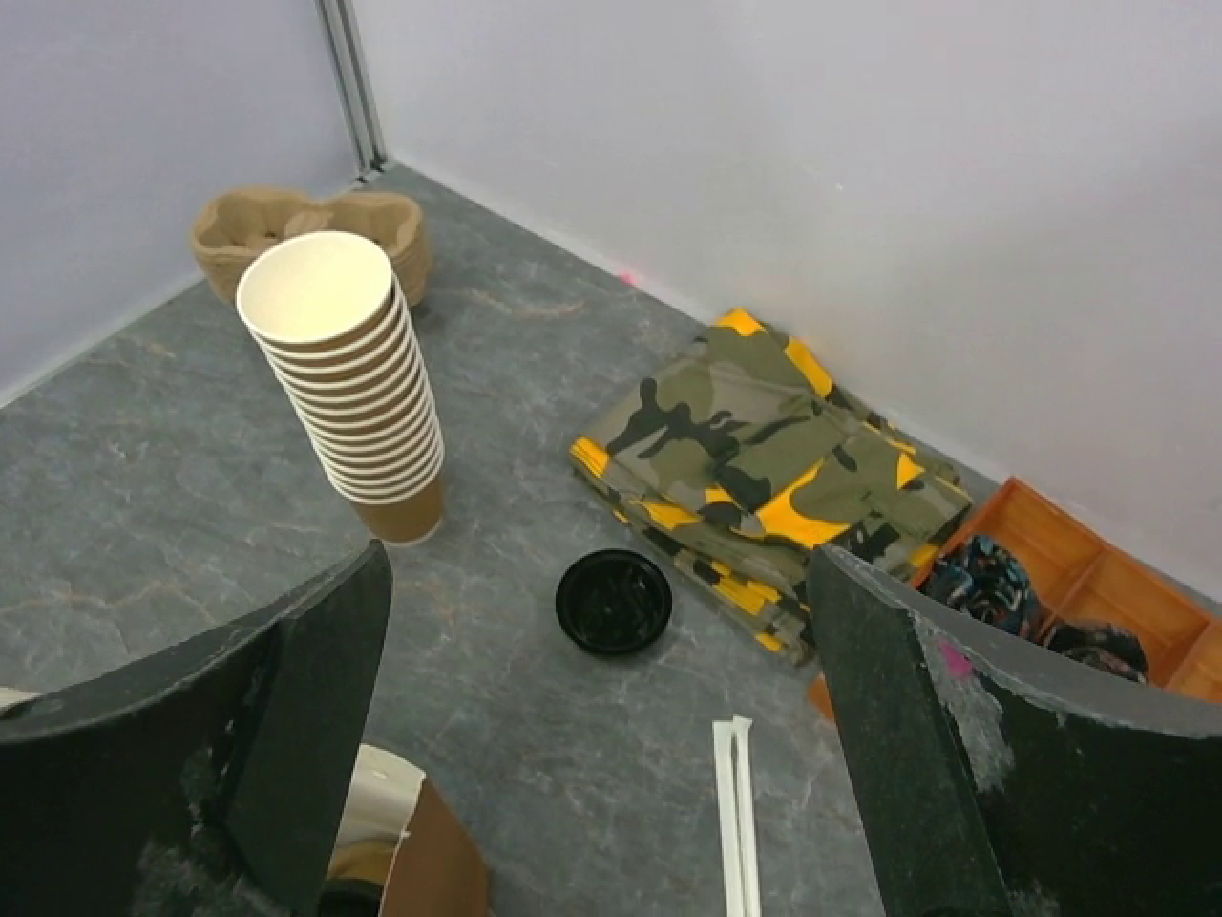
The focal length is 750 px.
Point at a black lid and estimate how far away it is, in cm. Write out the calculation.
Position in the image: (613, 597)
Opposite edges: (556, 601), (671, 601)
Apparent size = 671 - 556 = 115 px
Real size ≈ 8.9 cm
Depth = focal length · real size / apparent size = 750 · 8.9 / 115 = 58.0 cm
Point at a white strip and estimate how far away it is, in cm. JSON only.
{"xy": [722, 730], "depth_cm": 54.5}
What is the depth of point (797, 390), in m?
0.691
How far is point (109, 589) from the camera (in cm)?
59.7
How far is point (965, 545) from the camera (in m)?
0.574
